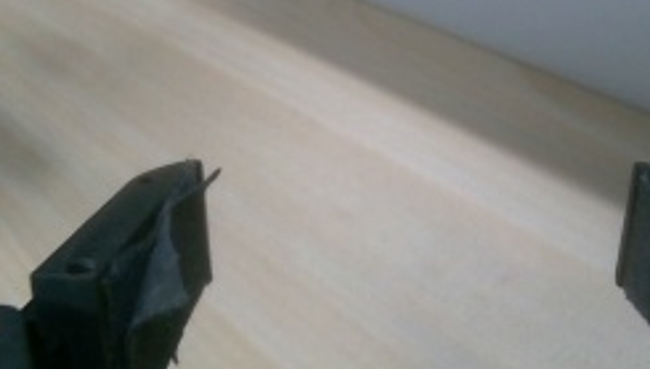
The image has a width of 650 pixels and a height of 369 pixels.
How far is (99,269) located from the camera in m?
0.066

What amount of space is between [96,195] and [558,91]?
0.634 feet

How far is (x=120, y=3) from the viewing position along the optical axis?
0.320 metres

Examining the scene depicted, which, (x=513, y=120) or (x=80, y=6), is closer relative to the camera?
(x=513, y=120)

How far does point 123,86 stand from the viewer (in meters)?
0.284

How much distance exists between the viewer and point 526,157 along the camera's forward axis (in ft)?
0.647

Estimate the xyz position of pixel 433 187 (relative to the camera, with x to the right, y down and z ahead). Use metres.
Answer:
(0.039, 0.001, 0.204)

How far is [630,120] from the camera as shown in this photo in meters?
0.192

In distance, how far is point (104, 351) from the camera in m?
0.067

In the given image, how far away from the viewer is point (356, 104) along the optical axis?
0.232 meters

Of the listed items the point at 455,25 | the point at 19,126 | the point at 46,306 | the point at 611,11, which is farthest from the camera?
the point at 19,126

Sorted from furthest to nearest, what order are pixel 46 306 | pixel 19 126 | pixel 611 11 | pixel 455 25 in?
pixel 19 126 → pixel 455 25 → pixel 611 11 → pixel 46 306

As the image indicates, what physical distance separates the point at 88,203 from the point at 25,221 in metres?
0.031

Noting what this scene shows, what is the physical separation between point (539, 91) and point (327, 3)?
0.110 metres

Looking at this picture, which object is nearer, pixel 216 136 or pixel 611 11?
pixel 611 11

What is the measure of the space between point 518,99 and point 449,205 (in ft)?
0.164

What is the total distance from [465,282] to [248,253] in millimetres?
79

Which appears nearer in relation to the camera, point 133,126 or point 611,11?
point 611,11

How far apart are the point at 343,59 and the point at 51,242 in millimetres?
144

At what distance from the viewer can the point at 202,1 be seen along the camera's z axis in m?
0.298

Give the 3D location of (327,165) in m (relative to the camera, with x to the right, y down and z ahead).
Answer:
(0.001, -0.007, 0.222)

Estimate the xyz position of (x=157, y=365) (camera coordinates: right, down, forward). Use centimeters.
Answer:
(-2.2, 2.4, 7.9)

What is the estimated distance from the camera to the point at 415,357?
0.178 meters
